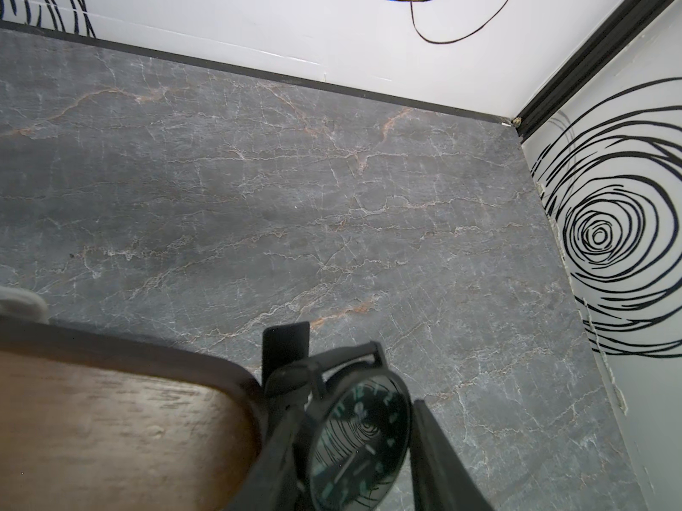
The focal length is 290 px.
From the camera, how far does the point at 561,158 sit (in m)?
0.43

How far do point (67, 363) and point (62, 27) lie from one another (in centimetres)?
43.9

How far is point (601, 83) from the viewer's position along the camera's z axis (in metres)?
0.38

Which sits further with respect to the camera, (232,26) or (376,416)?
(232,26)

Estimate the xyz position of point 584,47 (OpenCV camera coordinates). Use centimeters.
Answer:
(33.3, -26.5, 37.0)

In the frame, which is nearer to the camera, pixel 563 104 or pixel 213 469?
pixel 213 469

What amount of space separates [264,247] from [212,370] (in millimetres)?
190

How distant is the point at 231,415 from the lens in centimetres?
9.8

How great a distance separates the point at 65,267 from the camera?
0.790 feet

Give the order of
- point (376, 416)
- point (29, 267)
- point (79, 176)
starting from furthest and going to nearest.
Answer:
point (79, 176), point (29, 267), point (376, 416)

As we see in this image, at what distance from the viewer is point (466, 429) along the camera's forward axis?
0.26 m

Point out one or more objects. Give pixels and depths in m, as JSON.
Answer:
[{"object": "held watch", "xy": [358, 441], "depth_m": 0.079}]

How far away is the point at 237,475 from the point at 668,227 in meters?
0.47

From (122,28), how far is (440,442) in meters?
0.48

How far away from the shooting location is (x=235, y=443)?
98mm

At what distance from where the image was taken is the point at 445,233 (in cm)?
33.8

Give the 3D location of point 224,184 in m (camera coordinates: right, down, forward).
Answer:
(-0.117, -0.068, 0.298)

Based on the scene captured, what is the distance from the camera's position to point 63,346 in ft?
0.30
